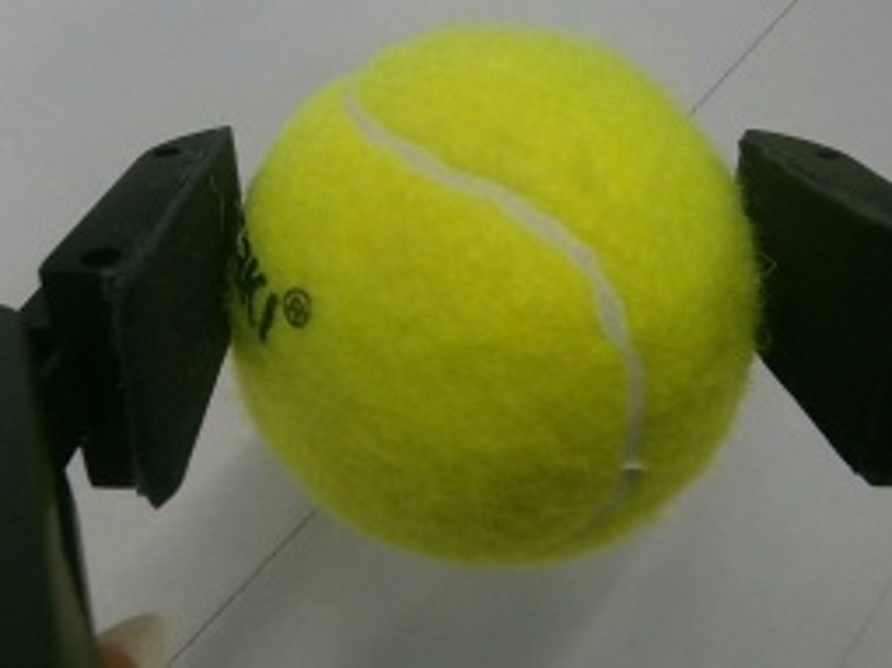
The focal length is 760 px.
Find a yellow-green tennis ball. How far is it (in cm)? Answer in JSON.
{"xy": [494, 288], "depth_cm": 8.1}
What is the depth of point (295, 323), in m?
0.090
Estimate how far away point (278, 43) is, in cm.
17.9
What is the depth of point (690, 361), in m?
0.085
